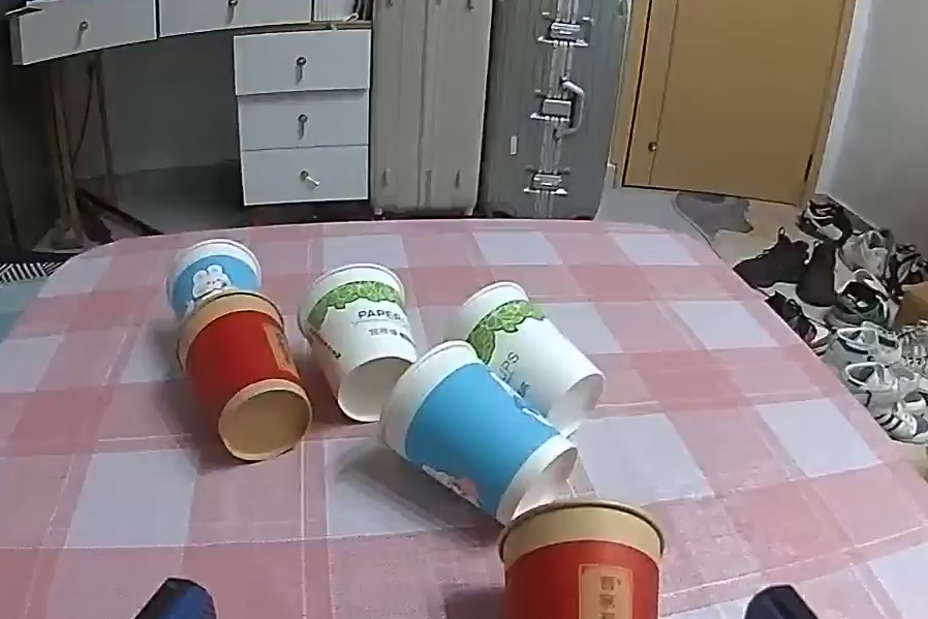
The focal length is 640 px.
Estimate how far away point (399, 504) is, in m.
0.341
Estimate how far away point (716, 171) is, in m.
2.297
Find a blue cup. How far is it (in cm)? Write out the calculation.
Location: (452, 420)
Endpoints: (438, 481), (518, 398)
Size in pixels = sqrt((518 - 438)^2 + (481 - 398)^2) = 115 px
True size: about 6.0 cm
Depth = focal length * true size / size in pixels = 640 * 6.0 / 115 = 33.4 cm
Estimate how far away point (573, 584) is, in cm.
23.6
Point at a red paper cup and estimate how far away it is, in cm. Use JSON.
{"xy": [584, 564], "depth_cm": 24.0}
